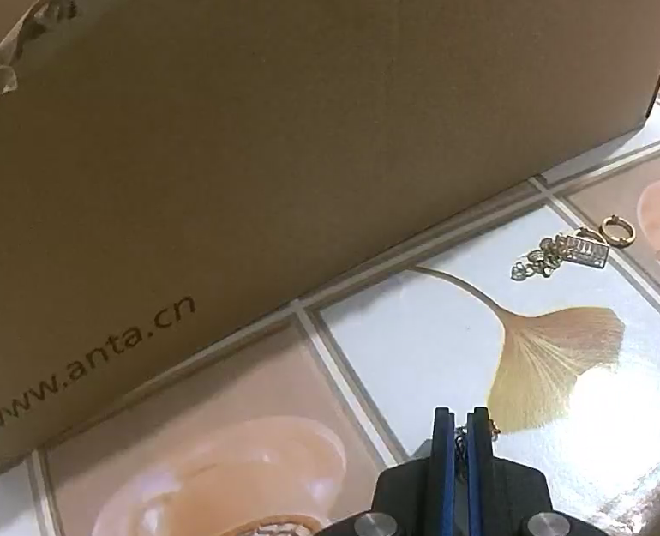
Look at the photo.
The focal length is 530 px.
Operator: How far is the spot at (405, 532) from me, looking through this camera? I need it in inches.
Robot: approx. 3.0 in
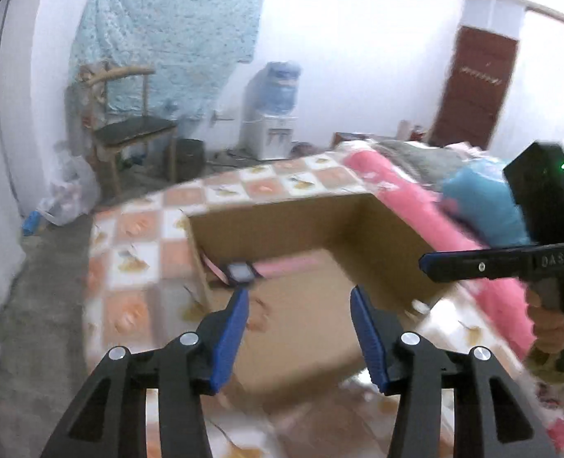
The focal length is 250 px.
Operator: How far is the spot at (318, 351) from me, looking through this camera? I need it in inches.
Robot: approx. 11.5 in
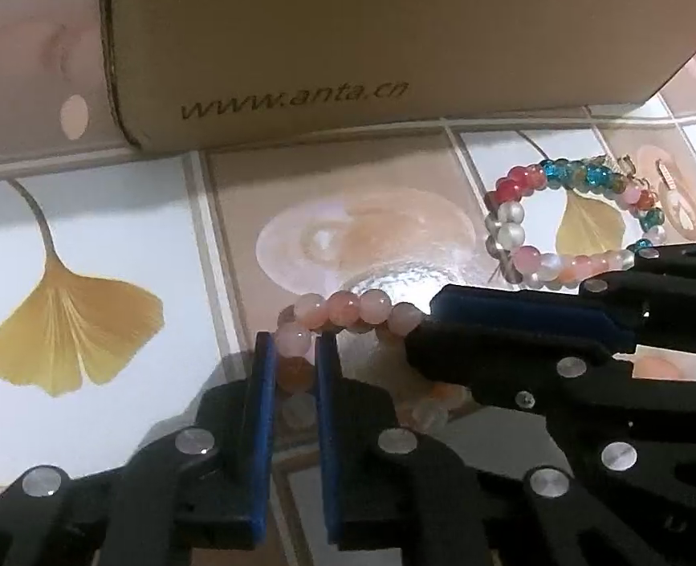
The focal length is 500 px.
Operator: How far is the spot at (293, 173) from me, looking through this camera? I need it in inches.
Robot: approx. 6.1 in
